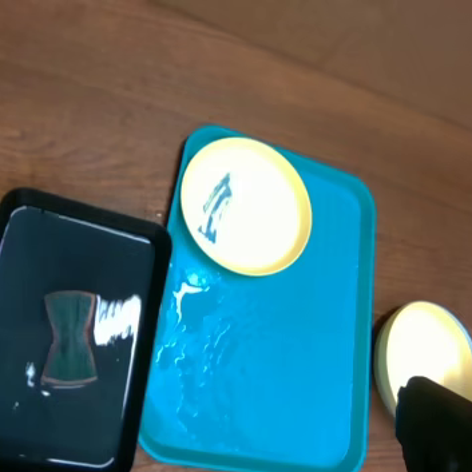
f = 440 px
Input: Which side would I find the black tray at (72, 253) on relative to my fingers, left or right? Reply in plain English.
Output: The black tray at (72, 253) is positioned to the gripper's left.
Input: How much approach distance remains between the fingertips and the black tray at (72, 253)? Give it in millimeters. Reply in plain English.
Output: The approach depth from the fingertips to the black tray at (72, 253) is about 357 mm.
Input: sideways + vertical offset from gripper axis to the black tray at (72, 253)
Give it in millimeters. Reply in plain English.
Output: The in-plane displacement from the gripper axis to the black tray at (72, 253) amounts to 129 mm to the left and 151 mm down.
